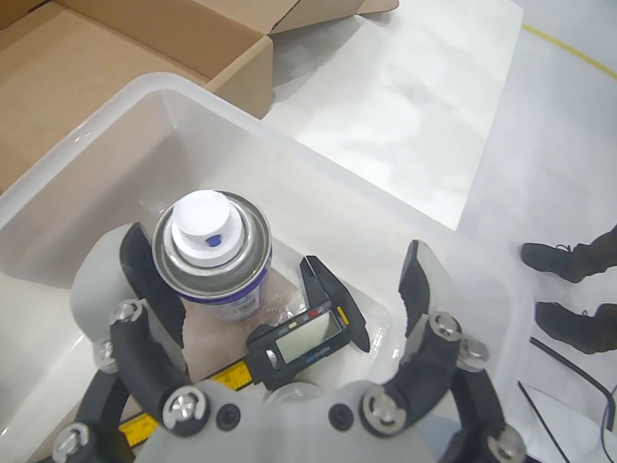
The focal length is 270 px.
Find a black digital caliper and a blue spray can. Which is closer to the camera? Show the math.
Black digital caliper: at (305, 335), depth ≈ 16.4 cm
Blue spray can: at (213, 254), depth ≈ 9.4 cm
Compare the depths: 9.4 < 16.4
Closer to the camera: blue spray can
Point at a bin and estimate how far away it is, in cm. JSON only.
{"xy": [114, 144], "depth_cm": 12.4}
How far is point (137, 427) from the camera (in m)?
0.14
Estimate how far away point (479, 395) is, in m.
0.07
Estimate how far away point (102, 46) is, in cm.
26.4
